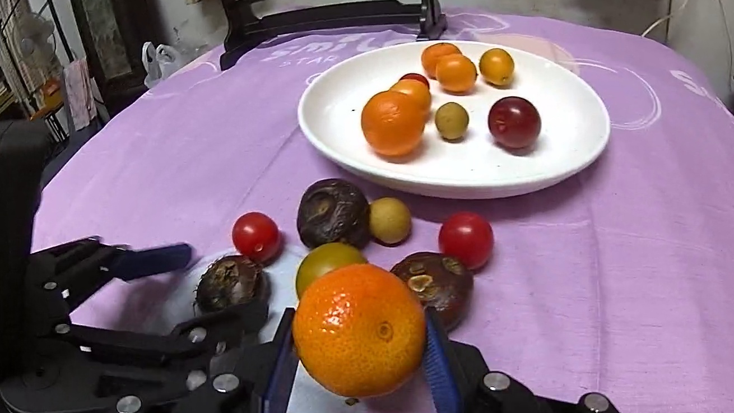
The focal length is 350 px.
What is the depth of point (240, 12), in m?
0.50
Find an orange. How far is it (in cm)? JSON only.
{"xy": [359, 330], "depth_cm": 9.7}
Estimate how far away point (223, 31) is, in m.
1.21
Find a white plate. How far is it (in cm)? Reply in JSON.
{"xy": [468, 168], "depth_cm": 22.4}
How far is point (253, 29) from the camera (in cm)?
52.3
